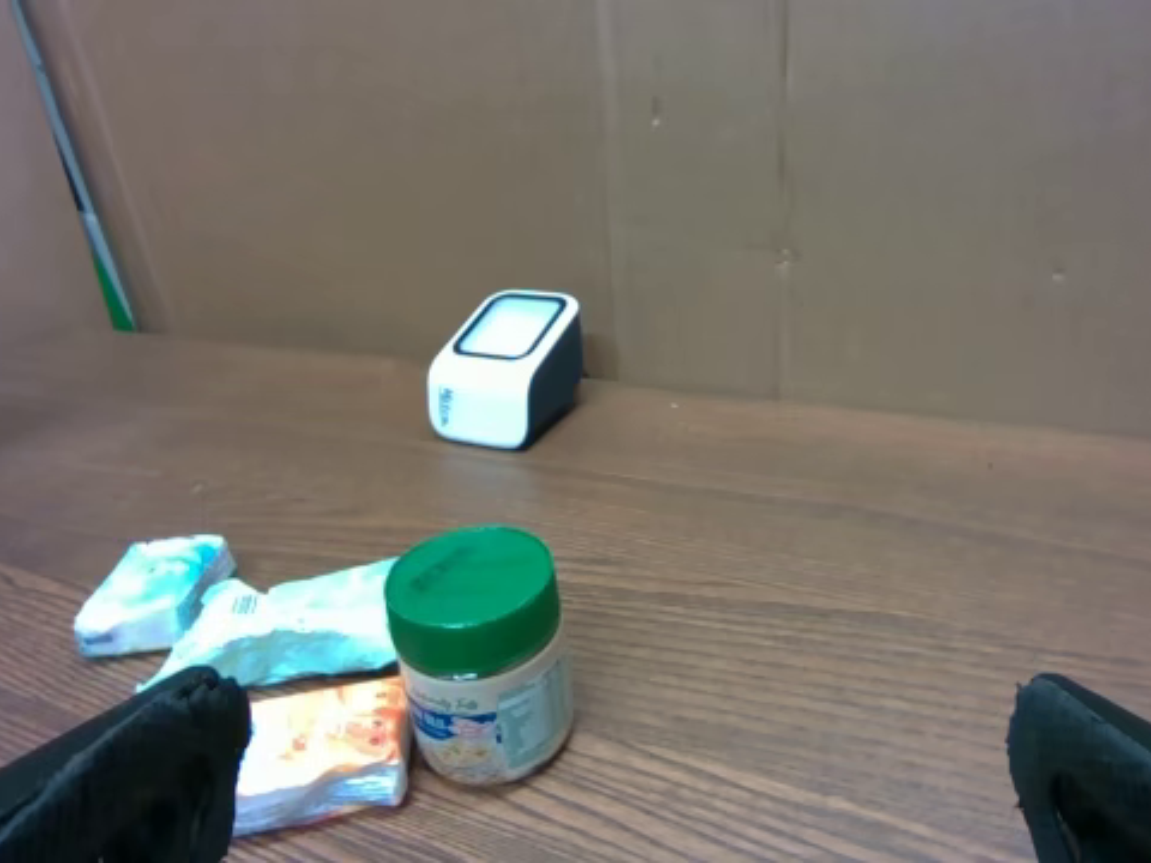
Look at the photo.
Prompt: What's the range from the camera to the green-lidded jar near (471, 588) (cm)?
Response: Approximately 29 centimeters

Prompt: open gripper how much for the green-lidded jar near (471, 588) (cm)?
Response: Approximately 6 centimeters

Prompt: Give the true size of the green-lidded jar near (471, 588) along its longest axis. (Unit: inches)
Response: Approximately 4 inches

